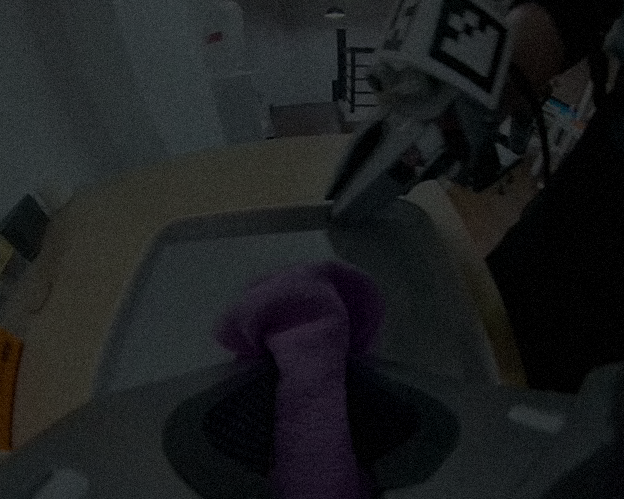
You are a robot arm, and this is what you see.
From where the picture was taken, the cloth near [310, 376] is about 3 inches away.
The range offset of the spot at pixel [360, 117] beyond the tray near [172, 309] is 101 inches.
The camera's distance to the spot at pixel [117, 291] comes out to 7 inches.
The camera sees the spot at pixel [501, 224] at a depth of 58 inches.
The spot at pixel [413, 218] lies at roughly 7 inches from the camera.
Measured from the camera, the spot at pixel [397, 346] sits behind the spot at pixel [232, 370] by 2 inches.
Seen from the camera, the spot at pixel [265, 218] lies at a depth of 7 inches.
